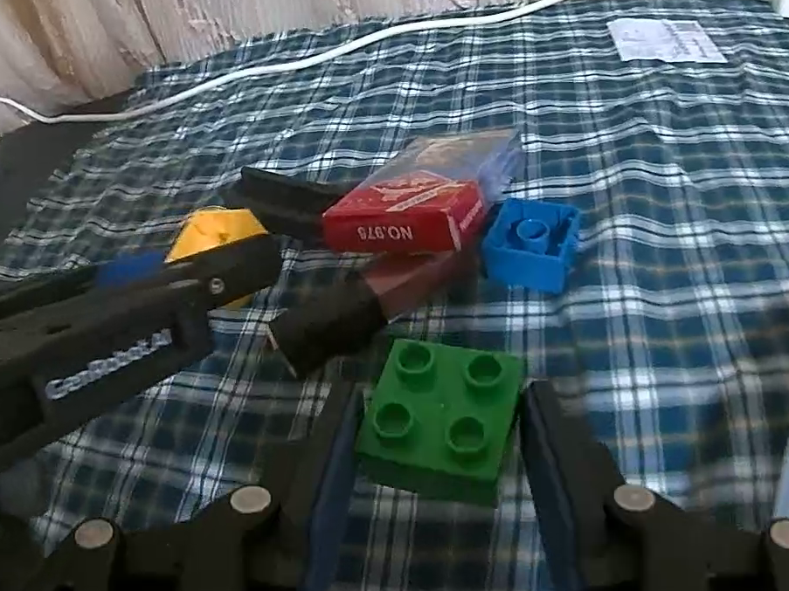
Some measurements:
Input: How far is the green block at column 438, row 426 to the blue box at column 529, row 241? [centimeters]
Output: Approx. 10.8 cm
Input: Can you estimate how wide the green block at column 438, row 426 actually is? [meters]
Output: Approx. 0.031 m
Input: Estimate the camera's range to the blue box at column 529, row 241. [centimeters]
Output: Approx. 20.7 cm
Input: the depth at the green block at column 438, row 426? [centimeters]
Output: Approx. 11.4 cm
